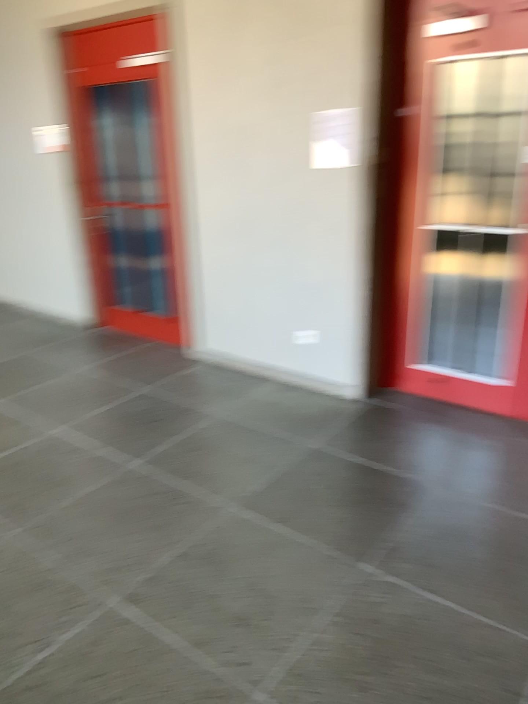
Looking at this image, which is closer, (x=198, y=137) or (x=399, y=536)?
(x=399, y=536)

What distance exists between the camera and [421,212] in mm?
3238

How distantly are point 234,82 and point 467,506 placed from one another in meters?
2.74

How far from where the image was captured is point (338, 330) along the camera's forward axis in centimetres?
378

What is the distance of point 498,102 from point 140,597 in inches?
116

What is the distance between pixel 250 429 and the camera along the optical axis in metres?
3.38

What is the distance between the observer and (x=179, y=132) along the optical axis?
3.84 meters

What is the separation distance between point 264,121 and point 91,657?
2.97 m

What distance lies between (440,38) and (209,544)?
270 cm

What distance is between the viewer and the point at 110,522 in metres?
2.58

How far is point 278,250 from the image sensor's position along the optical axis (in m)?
3.82

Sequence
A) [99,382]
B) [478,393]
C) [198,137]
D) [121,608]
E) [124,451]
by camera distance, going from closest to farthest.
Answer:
[121,608]
[124,451]
[478,393]
[198,137]
[99,382]

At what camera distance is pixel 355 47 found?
3252mm

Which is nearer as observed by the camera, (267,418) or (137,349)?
(267,418)

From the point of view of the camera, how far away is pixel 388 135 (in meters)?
3.26

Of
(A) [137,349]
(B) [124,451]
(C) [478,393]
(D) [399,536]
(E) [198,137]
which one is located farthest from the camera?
(A) [137,349]

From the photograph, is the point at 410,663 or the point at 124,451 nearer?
the point at 410,663

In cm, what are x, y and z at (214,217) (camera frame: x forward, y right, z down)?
(387, -32, -84)

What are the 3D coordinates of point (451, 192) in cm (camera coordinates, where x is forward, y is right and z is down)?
(331, 106, -86)

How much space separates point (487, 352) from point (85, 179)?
319 centimetres

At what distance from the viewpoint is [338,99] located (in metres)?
3.38

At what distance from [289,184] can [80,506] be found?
7.31 ft

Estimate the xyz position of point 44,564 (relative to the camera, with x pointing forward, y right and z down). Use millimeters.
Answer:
(2338, -875, 877)
